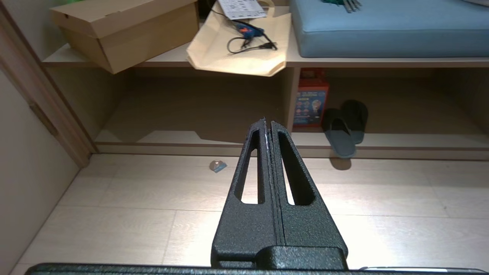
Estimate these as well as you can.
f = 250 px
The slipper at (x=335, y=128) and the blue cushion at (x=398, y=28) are four hundred twenty millimetres apart.
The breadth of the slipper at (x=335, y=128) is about ninety millimetres.
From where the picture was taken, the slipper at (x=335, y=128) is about one thousand nine millimetres away.
